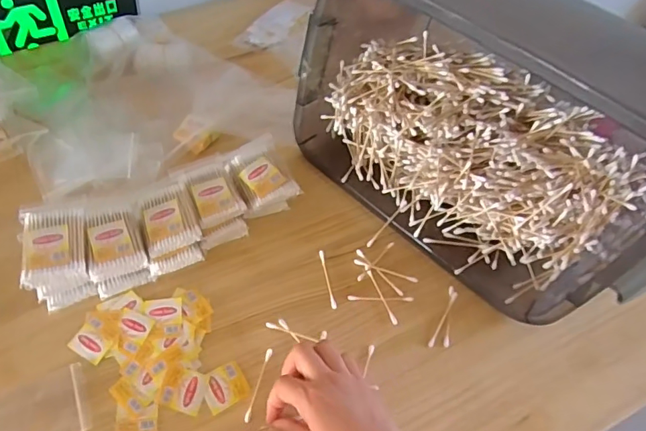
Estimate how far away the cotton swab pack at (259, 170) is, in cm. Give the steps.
Edge pixels: (245, 144), (278, 211)
Physical size ≈ 8.7 cm
Apparent size = √((278 − 245)² + (211 − 144)²) = 75 px
Focal length ≈ 490 px
Distance from the camera = focal length × physical size ÷ apparent size = 490 × 8.7 ÷ 75 = 56.8 cm
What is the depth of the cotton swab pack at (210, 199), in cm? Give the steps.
Edge pixels: (201, 162), (224, 222)
Physical size ≈ 7.3 cm
Apparent size = √((224 − 201)² + (222 − 162)²) = 64 px
Distance from the camera = focal length × physical size ÷ apparent size = 490 × 7.3 ÷ 64 = 55.9 cm
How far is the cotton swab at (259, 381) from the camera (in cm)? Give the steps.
Edge pixels: (271, 348), (245, 423)
Physical size ≈ 7.8 cm
Apparent size = √((271 − 245)² + (423 − 348)²) = 79 px
Distance from the camera = focal length × physical size ÷ apparent size = 490 × 7.8 ÷ 79 = 48.4 cm
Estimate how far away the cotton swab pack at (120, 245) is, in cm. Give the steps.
Edge pixels: (102, 211), (120, 276)
Physical size ≈ 7.1 cm
Apparent size = √((120 − 102)² + (276 − 211)²) = 67 px
Distance from the camera = focal length × physical size ÷ apparent size = 490 × 7.1 ÷ 67 = 51.9 cm
